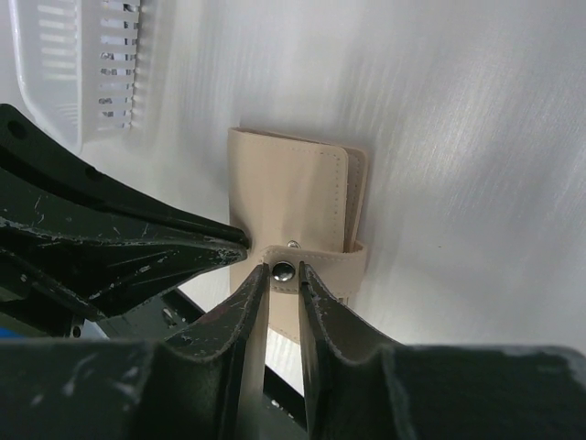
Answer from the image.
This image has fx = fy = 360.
Give me the range from the camera to the spot at (308, 159).
Answer:
Approximately 15.4 cm.
Need the closer of the spot at (508, 213) and the spot at (112, 170) to the camera.
Answer:
The spot at (508, 213).
How much distance separates the camera from the spot at (249, 59)?
Answer:
Approximately 18.1 cm.
